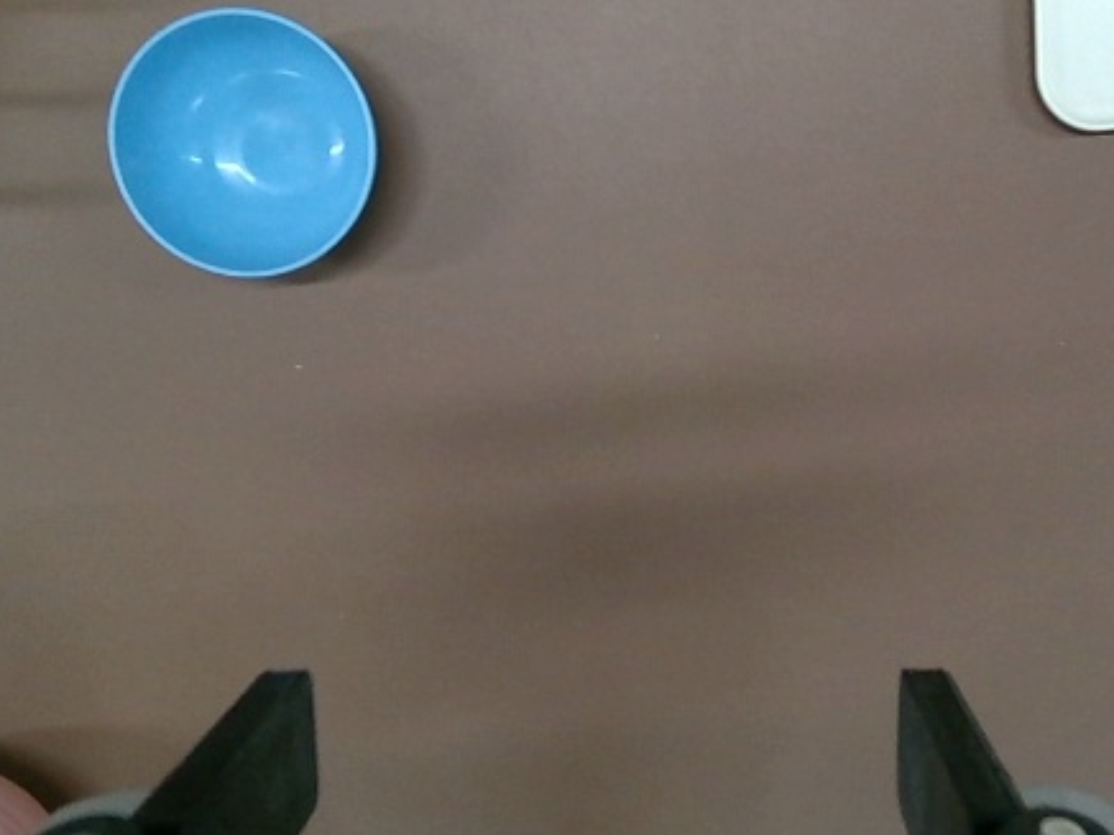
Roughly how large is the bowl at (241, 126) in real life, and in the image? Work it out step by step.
Real span ≈ 13.6 cm
Edges: (242, 8), (242, 277)
Span in pixels = 277 − 8 = 269 px
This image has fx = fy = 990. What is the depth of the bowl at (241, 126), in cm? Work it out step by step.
Distance from the camera = focal length × real span / span in pixels = 990 × 13.6 / 269 = 50.1 cm
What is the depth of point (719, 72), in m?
0.543
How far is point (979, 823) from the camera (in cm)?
11.2
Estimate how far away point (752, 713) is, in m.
0.590
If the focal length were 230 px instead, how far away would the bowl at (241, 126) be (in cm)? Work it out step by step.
Distance from the camera = focal length × real span / span in pixels = 230 × 13.6 / 269 = 11.6 cm
